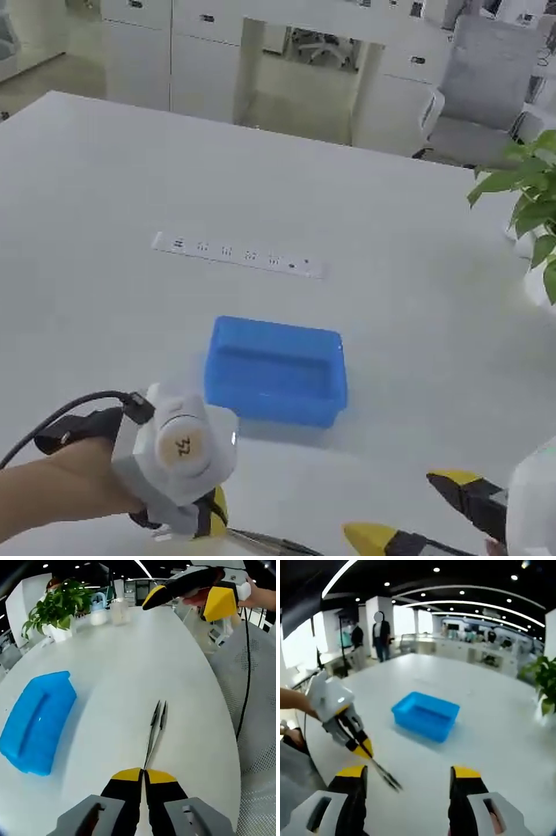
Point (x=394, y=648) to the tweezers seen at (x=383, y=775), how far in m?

~2.85 meters

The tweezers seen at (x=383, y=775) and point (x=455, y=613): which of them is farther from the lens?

point (x=455, y=613)

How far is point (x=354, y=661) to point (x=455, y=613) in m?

~4.50 meters

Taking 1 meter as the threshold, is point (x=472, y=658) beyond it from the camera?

yes

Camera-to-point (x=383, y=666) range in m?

~0.89 meters

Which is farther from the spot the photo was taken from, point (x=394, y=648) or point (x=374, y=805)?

point (x=394, y=648)

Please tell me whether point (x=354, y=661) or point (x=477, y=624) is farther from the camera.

point (x=477, y=624)

